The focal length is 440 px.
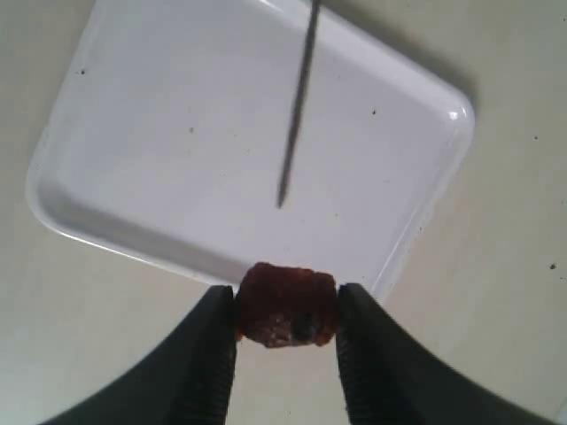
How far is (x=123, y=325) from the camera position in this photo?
0.304 m

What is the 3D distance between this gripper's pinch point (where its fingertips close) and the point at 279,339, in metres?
0.012

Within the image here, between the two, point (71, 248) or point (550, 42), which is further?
point (550, 42)

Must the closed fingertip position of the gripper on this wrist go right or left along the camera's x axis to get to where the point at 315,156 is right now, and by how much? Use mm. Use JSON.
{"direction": "right", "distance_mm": 22}

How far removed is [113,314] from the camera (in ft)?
0.986

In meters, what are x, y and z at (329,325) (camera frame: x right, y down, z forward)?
(0.012, 0.033, 0.110)

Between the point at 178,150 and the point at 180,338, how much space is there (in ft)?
0.685

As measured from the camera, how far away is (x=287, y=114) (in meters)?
0.293

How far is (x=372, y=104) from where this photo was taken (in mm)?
306

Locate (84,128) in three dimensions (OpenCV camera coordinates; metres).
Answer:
(-0.119, -0.040, 0.266)

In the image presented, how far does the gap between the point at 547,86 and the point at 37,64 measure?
13.97 inches

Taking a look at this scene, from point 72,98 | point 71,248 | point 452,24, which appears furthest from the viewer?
point 452,24

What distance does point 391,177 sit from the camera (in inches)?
12.77

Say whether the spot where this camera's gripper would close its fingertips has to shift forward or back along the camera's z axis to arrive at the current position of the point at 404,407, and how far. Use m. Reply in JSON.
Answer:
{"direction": "back", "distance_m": 0.056}

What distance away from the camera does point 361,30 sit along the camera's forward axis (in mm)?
288

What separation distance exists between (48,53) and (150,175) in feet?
0.293

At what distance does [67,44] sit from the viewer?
25.3cm

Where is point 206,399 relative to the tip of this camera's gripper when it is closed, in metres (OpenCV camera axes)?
(-0.016, 0.005, -0.037)

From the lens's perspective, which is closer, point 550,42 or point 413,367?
point 413,367

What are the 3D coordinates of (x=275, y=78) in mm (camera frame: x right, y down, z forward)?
(-4, -76, 285)

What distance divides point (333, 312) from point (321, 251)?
0.709ft

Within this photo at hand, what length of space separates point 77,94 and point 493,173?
304 millimetres

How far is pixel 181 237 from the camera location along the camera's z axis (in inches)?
11.71

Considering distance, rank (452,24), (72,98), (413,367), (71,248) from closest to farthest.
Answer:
(413,367) → (72,98) → (71,248) → (452,24)

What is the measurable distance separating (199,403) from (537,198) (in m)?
0.367

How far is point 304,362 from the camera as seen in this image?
0.348 meters

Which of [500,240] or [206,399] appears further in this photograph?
[500,240]
